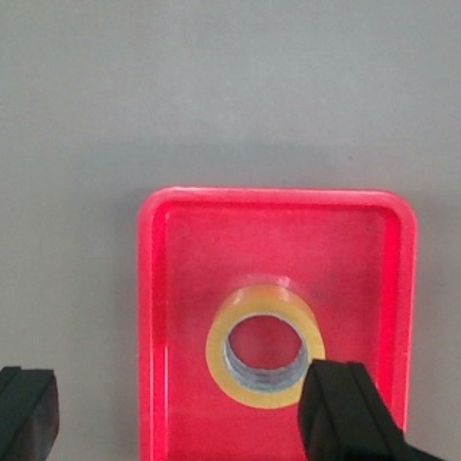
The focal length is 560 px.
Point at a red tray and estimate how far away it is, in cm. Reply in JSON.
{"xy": [320, 260], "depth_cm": 56.2}
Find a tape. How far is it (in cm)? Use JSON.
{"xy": [259, 388], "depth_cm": 54.2}
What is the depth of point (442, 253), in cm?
55.0
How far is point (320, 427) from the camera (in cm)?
17.5
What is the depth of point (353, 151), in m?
0.548
